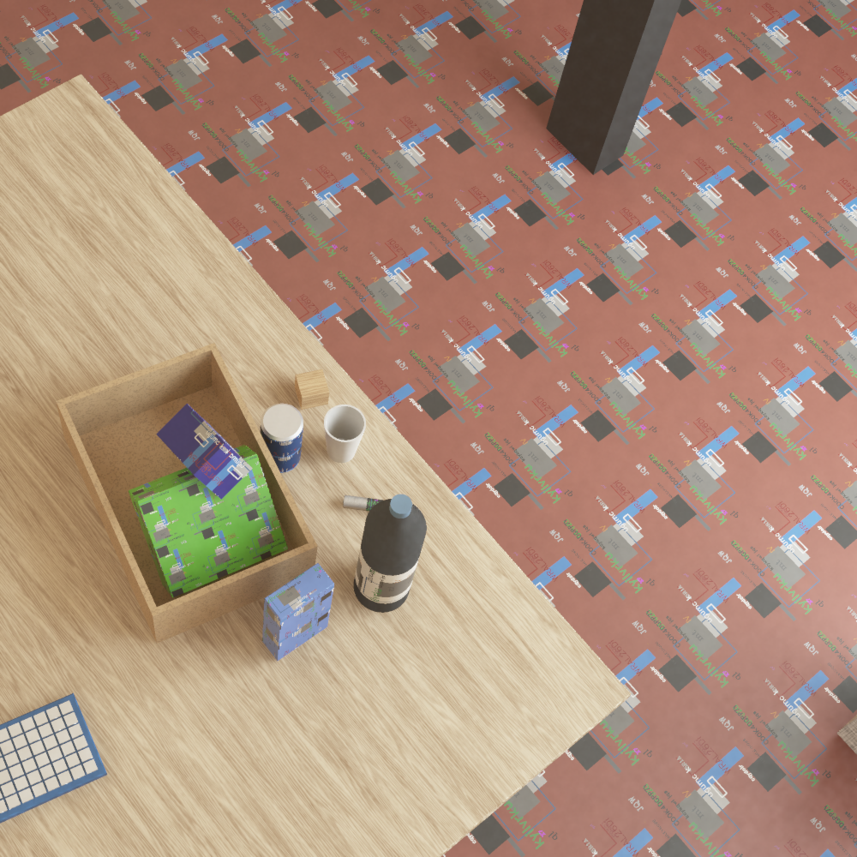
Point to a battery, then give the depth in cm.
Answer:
(359, 502), 233.5 cm

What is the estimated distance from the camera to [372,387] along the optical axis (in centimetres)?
315.8

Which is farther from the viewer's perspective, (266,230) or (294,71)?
(294,71)

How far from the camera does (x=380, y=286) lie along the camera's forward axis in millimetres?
3277

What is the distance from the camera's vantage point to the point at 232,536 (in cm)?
221.3

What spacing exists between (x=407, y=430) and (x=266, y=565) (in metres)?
0.997

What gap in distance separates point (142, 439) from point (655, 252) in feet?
4.905

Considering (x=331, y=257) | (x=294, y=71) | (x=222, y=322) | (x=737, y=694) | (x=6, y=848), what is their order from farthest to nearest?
1. (x=294, y=71)
2. (x=331, y=257)
3. (x=737, y=694)
4. (x=222, y=322)
5. (x=6, y=848)

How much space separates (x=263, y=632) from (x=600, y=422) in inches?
47.50

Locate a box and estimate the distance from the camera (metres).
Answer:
(206,526), 2.194 metres

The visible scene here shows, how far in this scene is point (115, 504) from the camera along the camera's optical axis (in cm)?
230.5

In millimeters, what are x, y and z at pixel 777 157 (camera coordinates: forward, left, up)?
(3579, -847, 658)

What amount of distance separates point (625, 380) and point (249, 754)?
141.2cm

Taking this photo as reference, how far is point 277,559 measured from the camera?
2.169 m

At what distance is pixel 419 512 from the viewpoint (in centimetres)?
208.9

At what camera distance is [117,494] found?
2313 mm

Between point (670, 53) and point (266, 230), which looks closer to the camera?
point (266, 230)

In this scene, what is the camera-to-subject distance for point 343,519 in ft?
7.679

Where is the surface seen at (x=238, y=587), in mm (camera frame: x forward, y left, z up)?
(2175, 280, -234)
